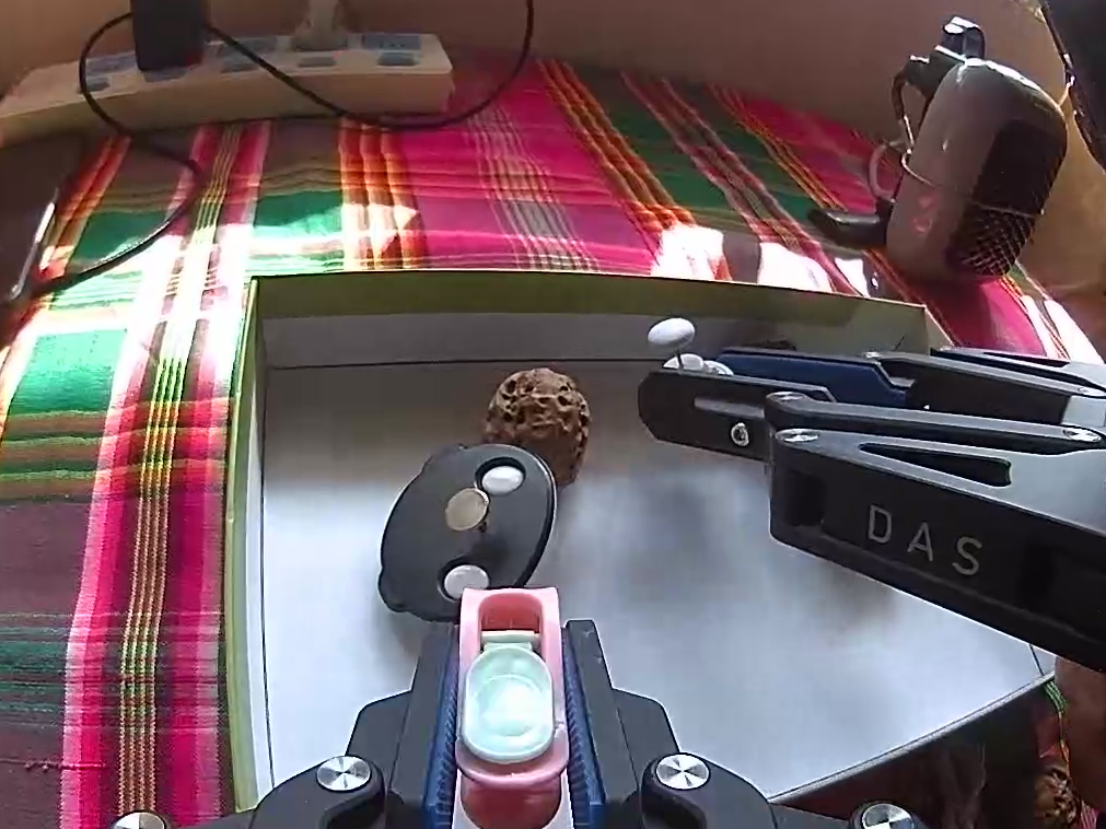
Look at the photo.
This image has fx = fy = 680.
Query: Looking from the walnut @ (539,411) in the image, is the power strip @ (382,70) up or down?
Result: up
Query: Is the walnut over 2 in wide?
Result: nope
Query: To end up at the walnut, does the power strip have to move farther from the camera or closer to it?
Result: closer
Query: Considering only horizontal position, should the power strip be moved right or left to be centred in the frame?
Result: right
